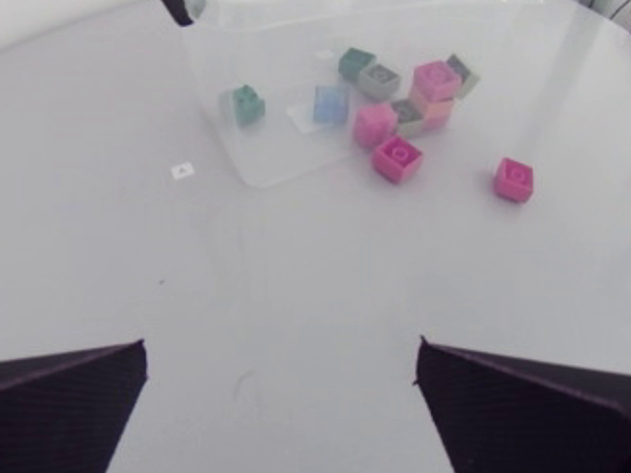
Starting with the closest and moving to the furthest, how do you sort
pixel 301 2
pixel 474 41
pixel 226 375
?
1. pixel 301 2
2. pixel 226 375
3. pixel 474 41

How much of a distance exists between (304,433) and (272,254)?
132mm

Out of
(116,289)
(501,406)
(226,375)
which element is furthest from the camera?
(116,289)

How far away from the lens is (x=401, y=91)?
0.339 meters

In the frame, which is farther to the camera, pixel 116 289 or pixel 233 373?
pixel 116 289

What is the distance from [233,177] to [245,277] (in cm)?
9.7

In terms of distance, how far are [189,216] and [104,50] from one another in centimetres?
30.1

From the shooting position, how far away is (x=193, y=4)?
20.8cm

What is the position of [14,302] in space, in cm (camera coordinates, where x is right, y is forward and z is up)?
(-22.9, 27.4, -5.1)

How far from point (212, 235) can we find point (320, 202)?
9.0 cm

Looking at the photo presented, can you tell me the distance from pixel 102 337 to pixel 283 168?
0.194 m

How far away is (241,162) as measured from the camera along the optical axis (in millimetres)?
334

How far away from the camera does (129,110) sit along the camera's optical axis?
40.1cm

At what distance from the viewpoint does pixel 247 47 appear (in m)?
0.234

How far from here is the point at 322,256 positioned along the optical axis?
1.059 ft

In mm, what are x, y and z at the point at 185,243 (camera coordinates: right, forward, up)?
(-98, 319, -5)

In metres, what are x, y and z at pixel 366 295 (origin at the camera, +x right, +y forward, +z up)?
(0.037, 0.308, -0.042)

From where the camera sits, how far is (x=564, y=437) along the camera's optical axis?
0.054 meters

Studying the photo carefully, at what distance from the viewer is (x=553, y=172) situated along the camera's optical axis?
404 mm

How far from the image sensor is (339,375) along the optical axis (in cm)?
27.2

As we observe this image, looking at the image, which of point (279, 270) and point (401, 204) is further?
point (401, 204)

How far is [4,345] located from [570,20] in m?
0.979

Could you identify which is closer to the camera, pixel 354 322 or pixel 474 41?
pixel 354 322
